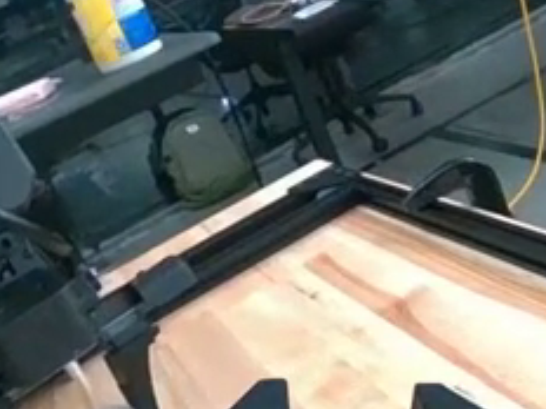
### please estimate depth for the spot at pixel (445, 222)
62.1 cm.

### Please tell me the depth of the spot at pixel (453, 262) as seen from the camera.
58.2 cm.

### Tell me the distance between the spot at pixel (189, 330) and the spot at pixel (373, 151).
289.8 cm.

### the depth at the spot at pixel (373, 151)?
348.5 cm.

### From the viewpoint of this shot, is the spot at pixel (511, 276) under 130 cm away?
Yes.

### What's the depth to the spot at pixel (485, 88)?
365.7 cm.

